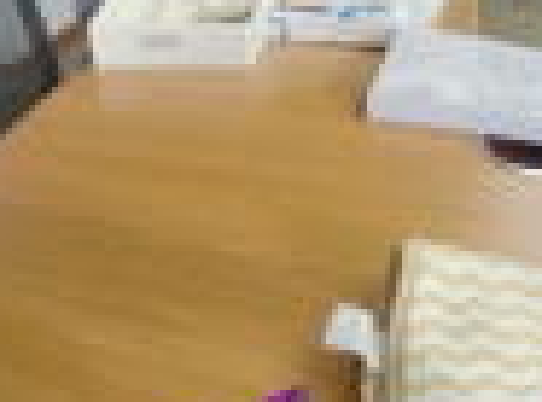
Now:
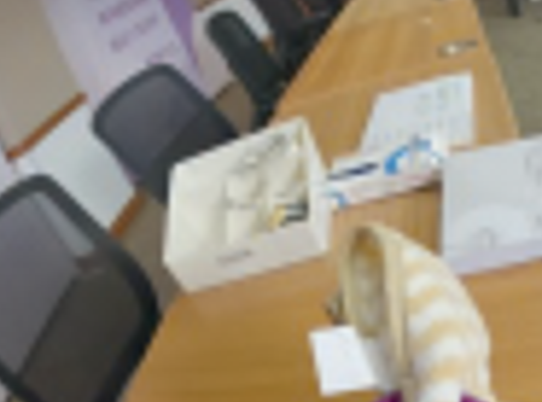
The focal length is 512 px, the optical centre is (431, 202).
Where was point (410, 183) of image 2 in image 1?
[359, 36]
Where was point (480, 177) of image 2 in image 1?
[431, 49]
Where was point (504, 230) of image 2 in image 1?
[442, 90]
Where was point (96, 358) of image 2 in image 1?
out of view
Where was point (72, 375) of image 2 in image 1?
out of view
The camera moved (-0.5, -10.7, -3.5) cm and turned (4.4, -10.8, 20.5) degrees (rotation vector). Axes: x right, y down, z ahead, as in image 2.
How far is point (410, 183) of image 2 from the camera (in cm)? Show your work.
Match in image 1: (359, 36)
Lens distortion: too large to triangulate
Depth by eye ≈ 65.9 cm
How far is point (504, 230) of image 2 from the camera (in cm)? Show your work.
Match in image 1: (442, 90)
Lens distortion: small
With the camera's turn undone = (442, 90) rotated by (-4.4, 10.8, -20.5) degrees = (504, 115)
Shift in y = 115 - 230 = -115 px
Pixels from centre = 115 - 202 = -87 px
Depth = (focal length * move down - pixels from centre * move ahead) / shift = (512 * (-10.7) - (-87) * (-3.5)) / (-115) = (-5478.4 - 304.5) / (-115) = -5782.9 / (-115) = 50.3 cm
